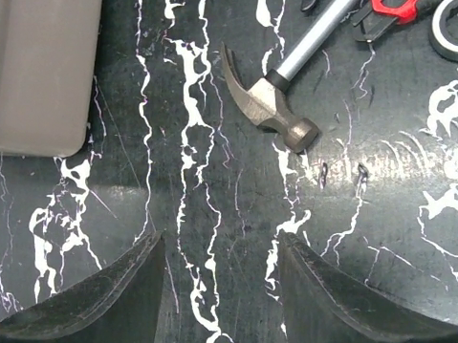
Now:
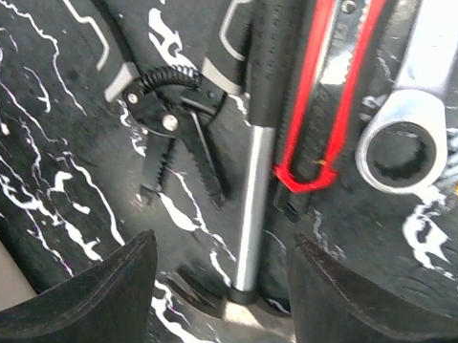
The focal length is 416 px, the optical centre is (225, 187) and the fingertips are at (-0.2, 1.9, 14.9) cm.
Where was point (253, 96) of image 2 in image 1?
out of view
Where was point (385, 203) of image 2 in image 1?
[430, 69]
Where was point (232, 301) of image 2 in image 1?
[266, 80]
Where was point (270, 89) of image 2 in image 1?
out of view
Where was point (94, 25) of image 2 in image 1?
out of view
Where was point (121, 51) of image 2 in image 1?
out of view
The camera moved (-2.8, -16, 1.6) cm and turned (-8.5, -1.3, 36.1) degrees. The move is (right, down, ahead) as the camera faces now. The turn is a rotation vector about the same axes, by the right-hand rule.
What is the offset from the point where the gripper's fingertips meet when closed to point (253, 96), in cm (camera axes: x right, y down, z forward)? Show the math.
In image 1: out of view, so can't triangulate
Depth by eye ≈ 17.6 cm
Right of the camera = (x − centre x) × depth ÷ focal length = (253 − 225) × 17.6 ÷ 416 = 1.2 cm
Down from the camera = (y − centre y) × depth ÷ focal length = (96 − 187) × 17.6 ÷ 416 = -3.9 cm
From the fingertips = (right, down, depth) − fingertips = (1.2, -3.9, 17.6) − (-0.2, 1.9, 14.9) = (1.4, -5.8, 2.7) cm
Between the fingers? no
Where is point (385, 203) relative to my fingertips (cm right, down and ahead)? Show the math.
In image 1: (430, 69)
Lens distortion: small
Without the rotation = (430, 69) rotated by (8.5, 1.3, -36.1) degrees = (319, -112)
Disparity in y = -112 − 203 = -315 px
Pixels from centre = -112 − 187 = -299 px
Depth = (focal length × move down − pixels from centre × move ahead) ÷ disparity = (416 × (-16) − (-299) × 1.6) ÷ (-315) = (-6656 − (-478.4)) ÷ (-315) = -6177.6 ÷ (-315) = 19.6 cm
Right of the camera = (x − centre x) × depth ÷ focal length = (385 − 225) × 19.6 ÷ 416 = 7.5 cm
Down from the camera = (y − centre y) × depth ÷ focal length = (203 − 187) × 19.6 ÷ 416 = 0.8 cm
From the fingertips = (right, down, depth) − fingertips = (7.5, 0.8, 19.6) − (-0.2, 1.9, 14.9) = (7.7, -1.1, 4.7) cm
Between the fingers? no
